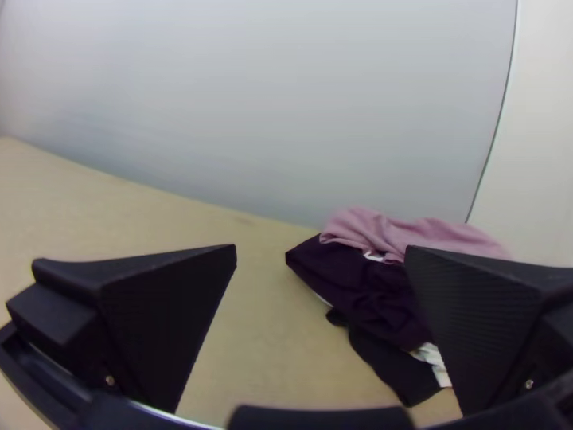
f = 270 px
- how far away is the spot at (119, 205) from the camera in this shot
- 444 mm
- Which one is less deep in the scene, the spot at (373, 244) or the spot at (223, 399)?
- the spot at (223, 399)
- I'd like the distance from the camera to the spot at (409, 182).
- 631 mm
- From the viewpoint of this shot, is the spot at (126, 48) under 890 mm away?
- yes
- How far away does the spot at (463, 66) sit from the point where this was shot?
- 517 mm
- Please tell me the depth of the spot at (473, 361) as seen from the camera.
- 55 mm
